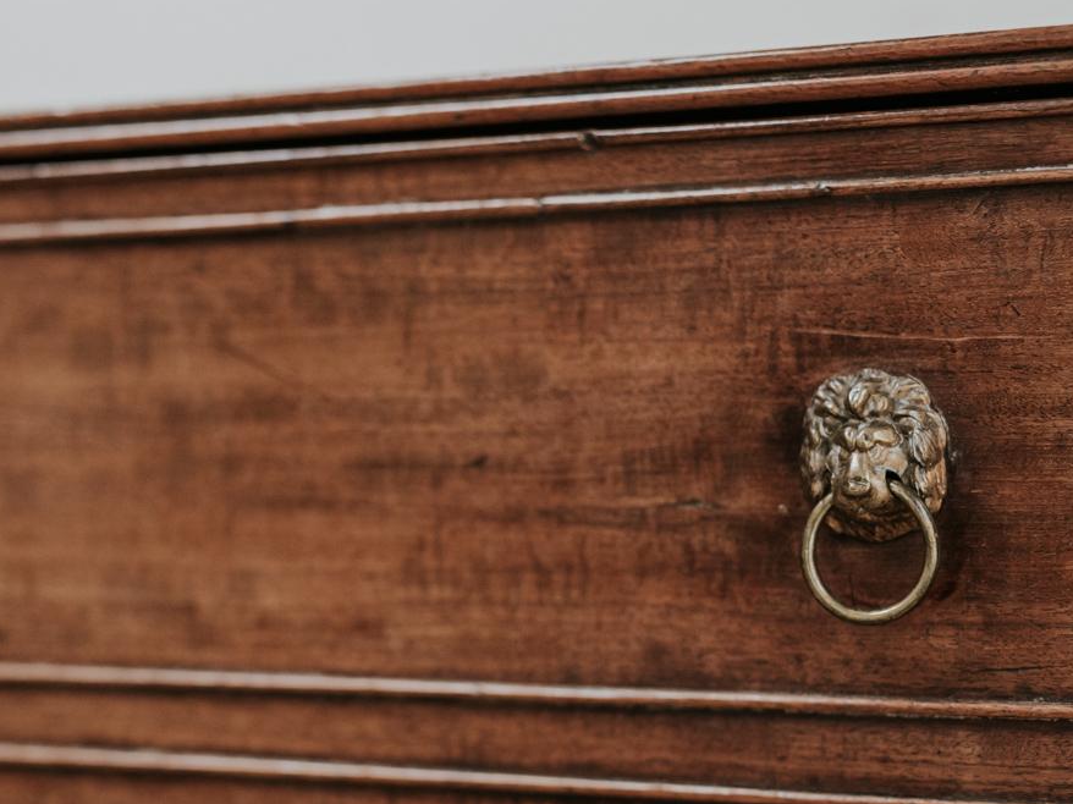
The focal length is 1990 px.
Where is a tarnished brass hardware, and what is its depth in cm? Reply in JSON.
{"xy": [874, 474], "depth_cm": 53.5}
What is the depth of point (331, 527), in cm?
60.8
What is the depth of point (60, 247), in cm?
63.0
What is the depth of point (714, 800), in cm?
57.8
